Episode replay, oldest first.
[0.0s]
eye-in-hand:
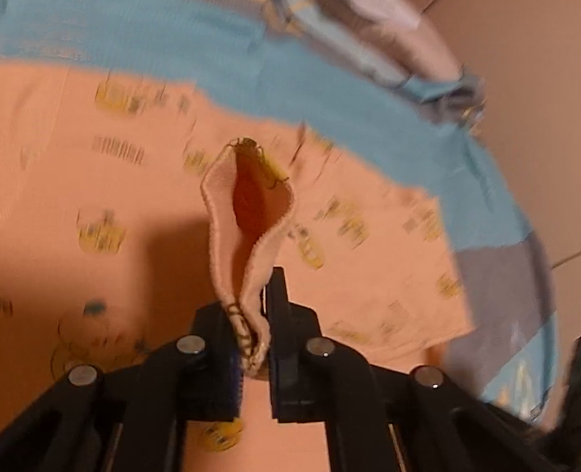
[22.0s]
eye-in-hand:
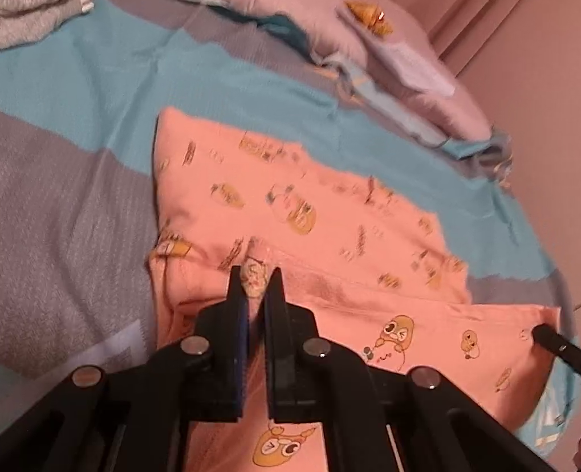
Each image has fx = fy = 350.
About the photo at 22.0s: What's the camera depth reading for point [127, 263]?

Its depth is about 19.6 cm.

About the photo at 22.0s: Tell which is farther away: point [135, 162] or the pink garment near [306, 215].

The pink garment near [306, 215] is more distant.

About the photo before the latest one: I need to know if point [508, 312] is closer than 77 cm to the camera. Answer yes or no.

yes

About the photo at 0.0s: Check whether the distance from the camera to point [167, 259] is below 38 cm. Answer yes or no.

yes

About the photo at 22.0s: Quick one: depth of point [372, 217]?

About 35.4 cm from the camera.

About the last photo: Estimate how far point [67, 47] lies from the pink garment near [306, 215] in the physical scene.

Approximately 28.6 cm.

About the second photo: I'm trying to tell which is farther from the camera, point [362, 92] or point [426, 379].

Probably point [362, 92].

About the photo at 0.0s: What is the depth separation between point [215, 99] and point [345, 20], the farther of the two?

Just about 22.9 cm.

